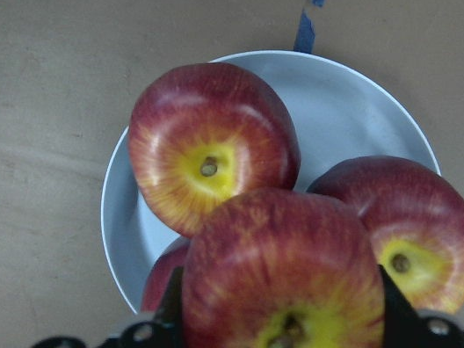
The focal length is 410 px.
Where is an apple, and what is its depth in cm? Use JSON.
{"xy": [281, 273], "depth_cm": 11.3}
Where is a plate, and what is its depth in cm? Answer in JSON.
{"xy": [345, 117], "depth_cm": 21.5}
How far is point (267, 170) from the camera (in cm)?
16.2
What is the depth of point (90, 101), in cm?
23.0
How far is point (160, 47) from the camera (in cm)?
22.2
